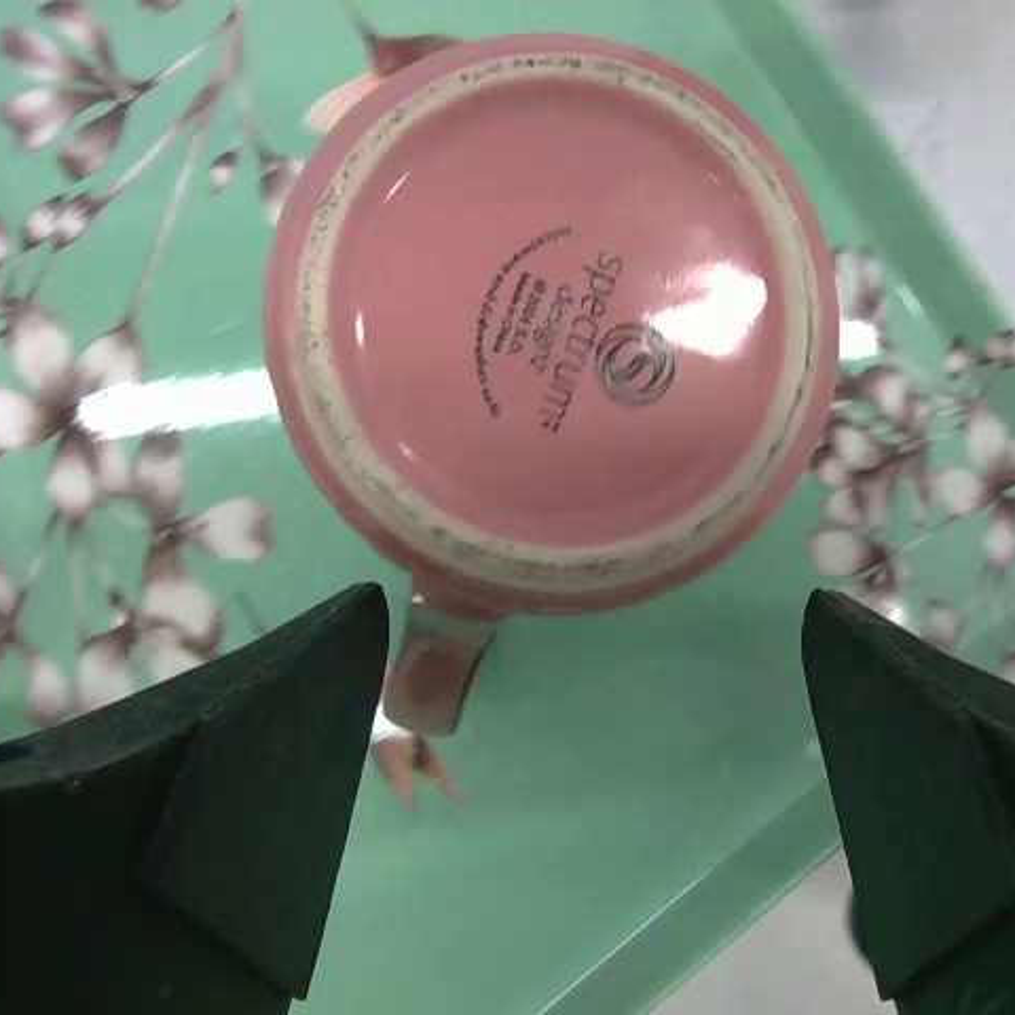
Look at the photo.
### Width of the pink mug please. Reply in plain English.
A gripper closing on the pink mug needs an opening of about 8.1 centimetres.

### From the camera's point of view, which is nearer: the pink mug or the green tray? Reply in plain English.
Checking the pink mug against the green tray, the one with less depth is the pink mug.

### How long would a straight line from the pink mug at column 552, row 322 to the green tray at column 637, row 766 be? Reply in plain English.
Taking depth into account, the pink mug at column 552, row 322 and the green tray at column 637, row 766 are 16.1 centimetres apart.

